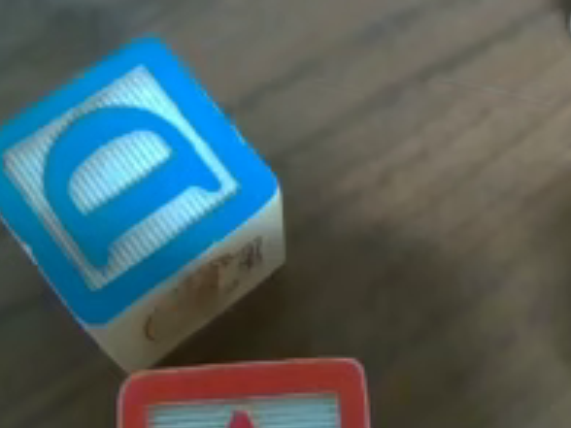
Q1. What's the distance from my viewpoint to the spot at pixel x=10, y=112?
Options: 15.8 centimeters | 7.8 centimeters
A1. 15.8 centimeters

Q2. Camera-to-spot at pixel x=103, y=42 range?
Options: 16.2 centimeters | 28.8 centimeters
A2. 16.2 centimeters

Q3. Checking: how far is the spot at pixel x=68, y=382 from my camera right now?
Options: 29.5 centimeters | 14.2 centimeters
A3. 14.2 centimeters

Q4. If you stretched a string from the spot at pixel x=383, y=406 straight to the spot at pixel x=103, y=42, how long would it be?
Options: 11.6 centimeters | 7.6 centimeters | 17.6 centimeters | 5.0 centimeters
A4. 7.6 centimeters

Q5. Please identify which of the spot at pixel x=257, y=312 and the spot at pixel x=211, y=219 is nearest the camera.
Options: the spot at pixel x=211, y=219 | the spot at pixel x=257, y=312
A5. the spot at pixel x=211, y=219

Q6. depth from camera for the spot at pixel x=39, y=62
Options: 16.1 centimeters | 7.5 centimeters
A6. 16.1 centimeters

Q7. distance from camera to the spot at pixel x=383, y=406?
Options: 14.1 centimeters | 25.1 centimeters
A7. 14.1 centimeters

